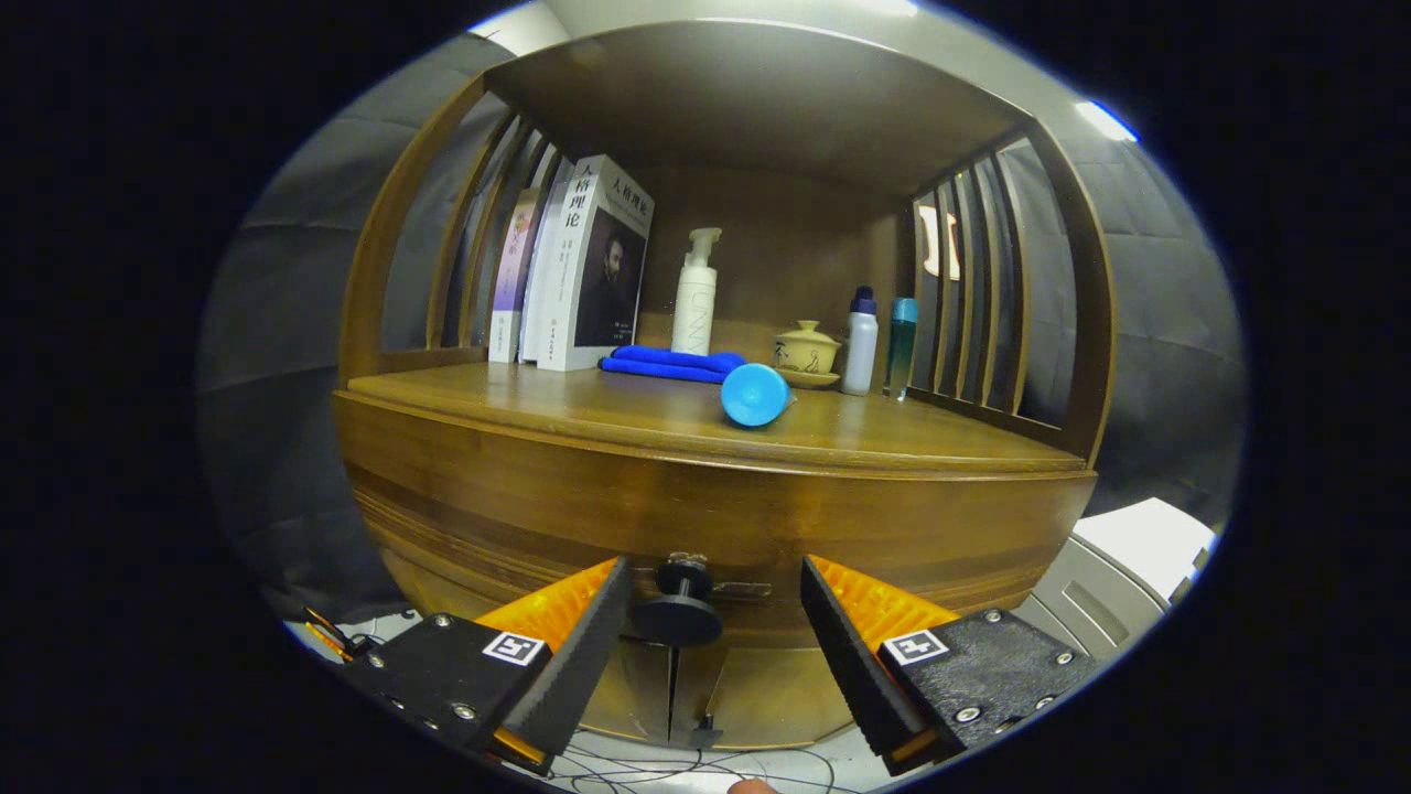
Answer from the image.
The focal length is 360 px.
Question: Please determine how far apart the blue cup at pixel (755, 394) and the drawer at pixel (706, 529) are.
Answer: Somewhere around 2.9 inches.

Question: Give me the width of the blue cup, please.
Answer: About 1.3 inches, judging by the image.

